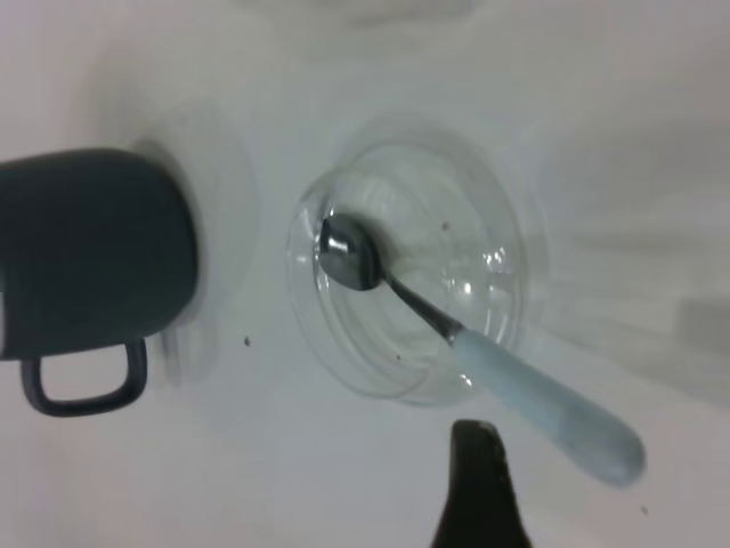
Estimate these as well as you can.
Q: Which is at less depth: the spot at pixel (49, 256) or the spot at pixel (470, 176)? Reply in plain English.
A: The spot at pixel (470, 176), it seems.
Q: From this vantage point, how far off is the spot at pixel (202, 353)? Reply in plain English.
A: The depth is 13.5 inches.
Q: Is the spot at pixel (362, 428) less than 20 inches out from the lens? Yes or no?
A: yes
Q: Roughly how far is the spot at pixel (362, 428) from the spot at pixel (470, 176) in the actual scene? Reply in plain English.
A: Best guess: 4.4 inches.
